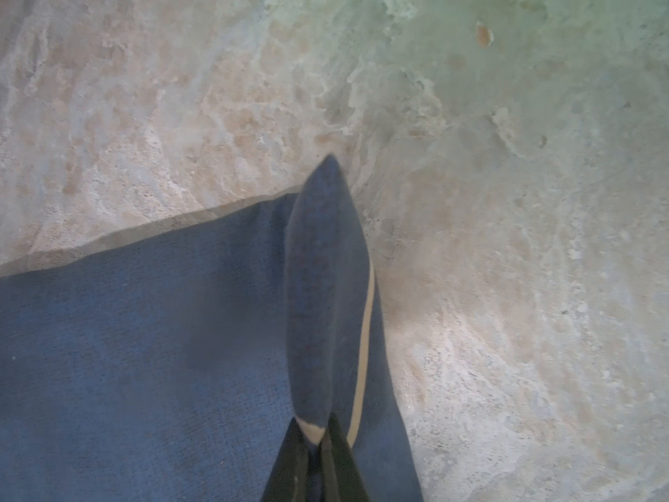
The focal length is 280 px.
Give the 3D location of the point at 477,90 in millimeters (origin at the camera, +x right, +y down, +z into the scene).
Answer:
(69, -72, 144)

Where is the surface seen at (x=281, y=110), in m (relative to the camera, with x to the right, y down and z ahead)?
(-0.028, -0.067, 0.145)

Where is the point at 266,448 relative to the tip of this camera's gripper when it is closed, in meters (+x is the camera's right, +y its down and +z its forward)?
(-0.030, 0.044, 0.051)

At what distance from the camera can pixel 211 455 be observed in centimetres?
14.1

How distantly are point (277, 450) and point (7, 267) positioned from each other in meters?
0.183

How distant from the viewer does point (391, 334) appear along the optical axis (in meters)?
0.150

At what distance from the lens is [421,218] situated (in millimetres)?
148

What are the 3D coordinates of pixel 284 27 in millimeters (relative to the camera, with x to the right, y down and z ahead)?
(-25, -104, 144)

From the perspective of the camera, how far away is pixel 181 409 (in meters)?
0.140

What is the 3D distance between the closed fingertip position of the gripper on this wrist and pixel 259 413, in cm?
6.6

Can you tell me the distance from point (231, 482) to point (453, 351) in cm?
13.4

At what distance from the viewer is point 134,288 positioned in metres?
0.142

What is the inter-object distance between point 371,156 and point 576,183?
100mm

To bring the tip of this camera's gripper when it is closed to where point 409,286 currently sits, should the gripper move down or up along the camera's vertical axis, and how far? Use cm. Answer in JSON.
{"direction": "up", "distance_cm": 3.7}

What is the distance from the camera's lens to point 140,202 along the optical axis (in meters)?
0.147

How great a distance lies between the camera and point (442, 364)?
0.151 m

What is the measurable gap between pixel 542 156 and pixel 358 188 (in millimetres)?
90

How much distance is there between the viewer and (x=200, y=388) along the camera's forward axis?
0.141 metres

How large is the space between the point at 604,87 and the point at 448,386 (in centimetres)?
15.4

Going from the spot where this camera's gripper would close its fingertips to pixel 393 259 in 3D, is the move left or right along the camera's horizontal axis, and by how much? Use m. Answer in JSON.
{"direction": "right", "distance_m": 0.036}

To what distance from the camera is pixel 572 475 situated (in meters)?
0.153

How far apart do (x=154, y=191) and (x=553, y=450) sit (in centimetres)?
24.8
